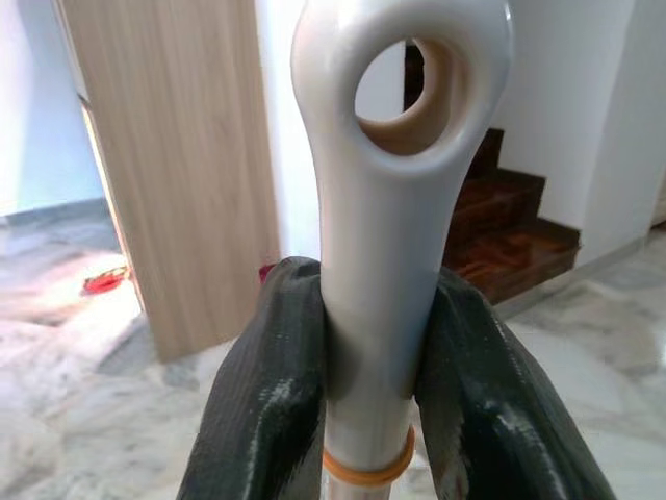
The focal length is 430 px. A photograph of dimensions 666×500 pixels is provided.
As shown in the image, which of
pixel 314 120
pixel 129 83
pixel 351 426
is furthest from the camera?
pixel 129 83

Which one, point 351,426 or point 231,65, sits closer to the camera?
point 351,426

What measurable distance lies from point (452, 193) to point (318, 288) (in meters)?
0.029

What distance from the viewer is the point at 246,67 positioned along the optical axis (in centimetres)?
108.1

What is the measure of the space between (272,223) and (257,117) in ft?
1.016

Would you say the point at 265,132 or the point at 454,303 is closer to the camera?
the point at 454,303

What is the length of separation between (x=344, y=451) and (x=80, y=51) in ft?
3.561

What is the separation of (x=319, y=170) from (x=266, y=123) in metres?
1.156

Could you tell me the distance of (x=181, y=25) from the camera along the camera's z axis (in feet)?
3.213

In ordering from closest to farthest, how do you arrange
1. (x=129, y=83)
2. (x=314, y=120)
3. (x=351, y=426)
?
(x=314, y=120), (x=351, y=426), (x=129, y=83)

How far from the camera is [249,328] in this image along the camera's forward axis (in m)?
0.070

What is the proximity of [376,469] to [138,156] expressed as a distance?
3.543 feet

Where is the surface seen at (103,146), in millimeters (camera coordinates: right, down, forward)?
(-545, -237, 975)

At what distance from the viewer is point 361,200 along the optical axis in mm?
62

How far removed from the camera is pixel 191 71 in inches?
40.15

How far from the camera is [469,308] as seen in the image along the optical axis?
0.069 metres

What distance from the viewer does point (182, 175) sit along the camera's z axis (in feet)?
3.566

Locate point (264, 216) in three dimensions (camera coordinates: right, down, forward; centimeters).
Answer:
(-21.6, -9.6, 125.0)

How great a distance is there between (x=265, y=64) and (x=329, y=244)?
3.715 feet

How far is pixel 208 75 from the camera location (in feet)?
3.416

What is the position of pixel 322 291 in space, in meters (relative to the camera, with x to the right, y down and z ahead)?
(-0.003, 0.008, 0.075)

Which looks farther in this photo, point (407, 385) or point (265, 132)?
point (265, 132)

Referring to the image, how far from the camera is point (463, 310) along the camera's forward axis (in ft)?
0.228
